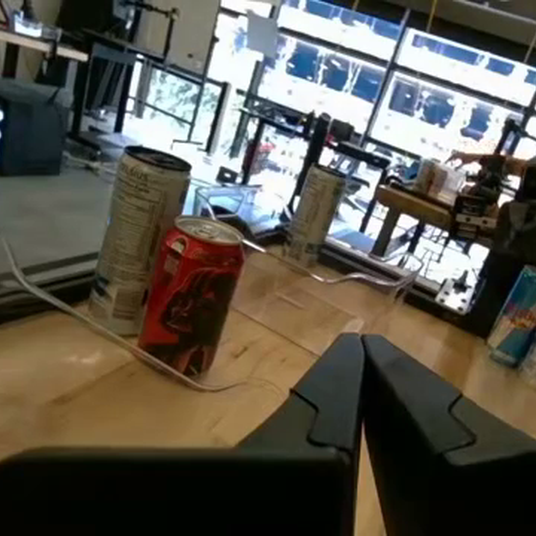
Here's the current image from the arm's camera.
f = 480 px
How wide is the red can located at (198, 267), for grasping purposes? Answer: approximately 6.0 centimetres
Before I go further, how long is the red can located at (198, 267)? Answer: approximately 11.8 centimetres
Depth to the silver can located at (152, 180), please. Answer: approximately 37.4 centimetres
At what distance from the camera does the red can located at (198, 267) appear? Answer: approximately 36.3 centimetres
